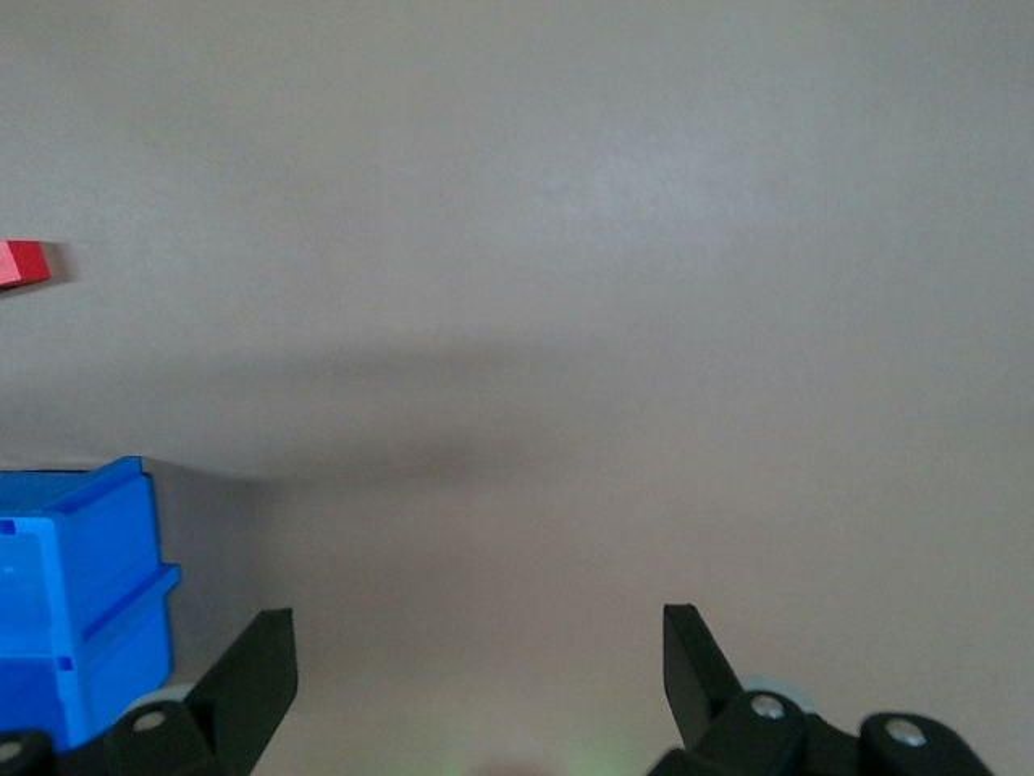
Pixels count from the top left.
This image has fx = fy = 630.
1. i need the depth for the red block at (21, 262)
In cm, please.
about 54.9 centimetres
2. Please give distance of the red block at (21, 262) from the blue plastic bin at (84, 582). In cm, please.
about 28.6 centimetres
